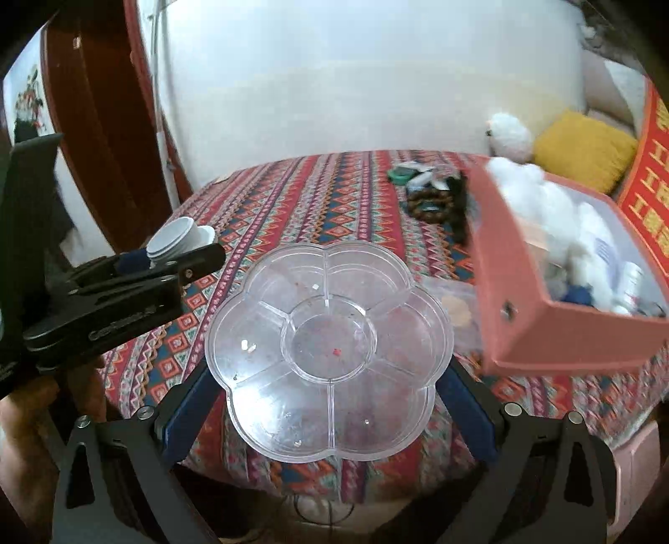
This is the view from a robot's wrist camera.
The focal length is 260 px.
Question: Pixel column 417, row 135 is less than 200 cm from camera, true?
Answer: yes

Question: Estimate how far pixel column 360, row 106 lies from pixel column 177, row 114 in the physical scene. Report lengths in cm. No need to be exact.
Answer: 77 cm

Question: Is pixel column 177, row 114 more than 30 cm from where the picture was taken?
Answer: yes

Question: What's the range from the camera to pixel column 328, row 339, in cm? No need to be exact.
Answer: 10 cm

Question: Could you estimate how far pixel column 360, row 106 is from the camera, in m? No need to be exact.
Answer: 0.74 m

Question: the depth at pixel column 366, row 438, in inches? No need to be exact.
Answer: 3 in

